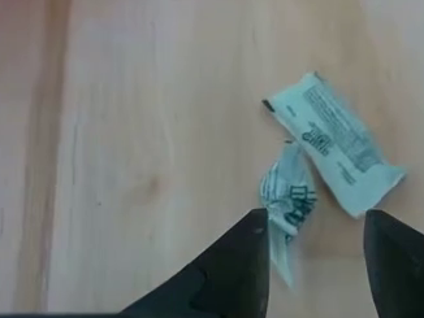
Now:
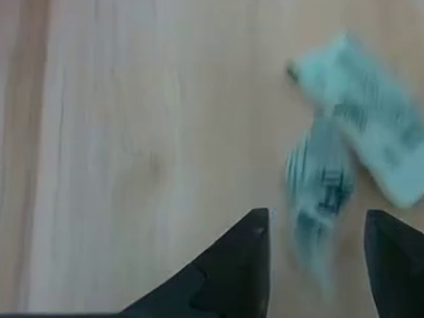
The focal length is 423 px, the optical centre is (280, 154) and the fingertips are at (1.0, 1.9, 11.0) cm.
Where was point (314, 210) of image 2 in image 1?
[283, 219]
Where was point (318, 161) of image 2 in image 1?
[287, 178]
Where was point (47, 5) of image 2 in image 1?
[64, 45]
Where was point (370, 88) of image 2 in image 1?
[332, 118]
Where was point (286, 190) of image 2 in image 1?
[261, 201]
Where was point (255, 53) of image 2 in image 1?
[238, 89]
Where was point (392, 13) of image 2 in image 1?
[353, 56]
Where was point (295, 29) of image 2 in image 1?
[272, 68]
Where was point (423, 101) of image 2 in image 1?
[375, 129]
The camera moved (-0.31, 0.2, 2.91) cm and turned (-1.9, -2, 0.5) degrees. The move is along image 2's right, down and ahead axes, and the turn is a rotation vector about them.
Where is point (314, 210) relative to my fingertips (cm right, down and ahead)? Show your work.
Match in image 1: (283, 219)
Lens distortion: small
Without the rotation = (283, 219) rotated by (1.9, 2, -0.5) degrees = (298, 205)
Disparity in x = 298 − 314 = -16 px
Pixels from centre = 298 − 280 = 18 px
Depth = (focal length × move right − pixels from centre × move ahead) / disparity = (423 × (-0.31) − 18 × 2.91) / (-16) = (-131.13 − 52.38) / (-16) = -183.51 / (-16) = 11.5 cm
Right of the camera = (x − centre x) × depth / focal length = (314 − 280) × 11.5 / 423 = 0.9 cm
Down from the camera = (y − centre y) × depth / focal length = (210 − 154) × 11.5 / 423 = 1.5 cm
From the fingertips = (right, down, depth) − fingertips = (0.9, 1.5, 11.5) − (1.0, 1.9, 11.0) = (-0.1, -0.4, 0.5) cm
Between the fingers? maybe
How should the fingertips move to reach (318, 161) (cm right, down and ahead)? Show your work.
Match in image 1: (287, 178)
Lens distortion: small
Without the rotation = (287, 178) rotated by (1.9, 2, -0.5) degrees = (302, 164)
Disparity in x = 302 − 318 = -16 px
Pixels from centre = 302 − 280 = 22 px
Depth = (focal length × move right − pixels from centre × move ahead) / disparity = (423 × (-0.31) − 22 × 2.91) / (-16) = (-131.13 − 64.02) / (-16) = -195.15 / (-16) = 12.2 cm
Right of the camera = (x − centre x) × depth / focal length = (318 − 280) × 12.2 / 423 = 1.1 cm
Down from the camera = (y − centre y) × depth / focal length = (161 − 154) × 12.2 / 423 = 0.2 cm
From the fingertips = (right, down, depth) − fingertips = (1.1, 0.2, 12.2) − (1.0, 1.9, 11.0) = (0.1, -1.7, 1.2) cm
Between the fingers? no
